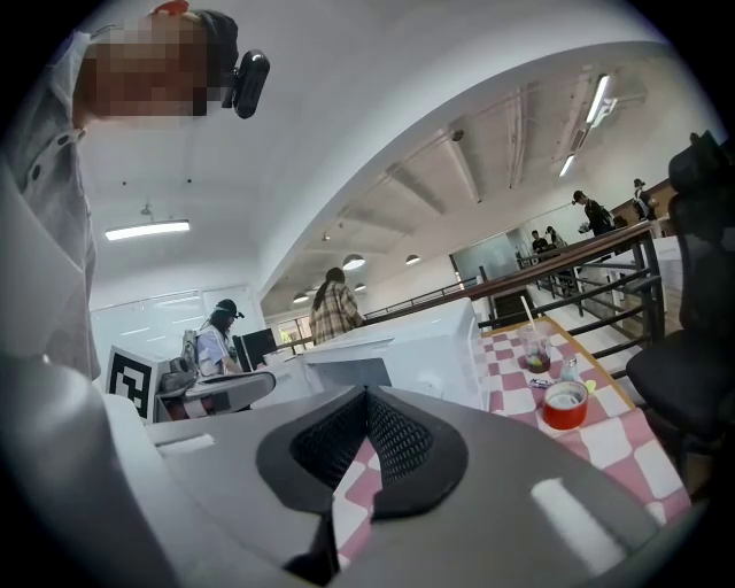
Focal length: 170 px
Input: Say the depth of the surface at column 346, row 152.
Output: around 1.35 m
Input: What depth does the camera see the surface at column 365, row 223 at?
Output: around 4.60 m
Input: I'd like the distance from the camera to the surface at column 288, row 168.
Output: around 1.99 m
Input: How much more depth does the surface at column 254, row 304 have than the surface at column 248, row 186?
Output: around 0.80 m
Input: From the camera, how far is the surface at column 231, row 210?
Output: around 2.68 m
Input: Please determine how far apart the surface at column 365, row 223 and the surface at column 236, row 198 are.
Output: around 3.18 m
Input: How far away does the surface at column 236, row 198 sit from the point where this was shot?
Output: around 2.47 m
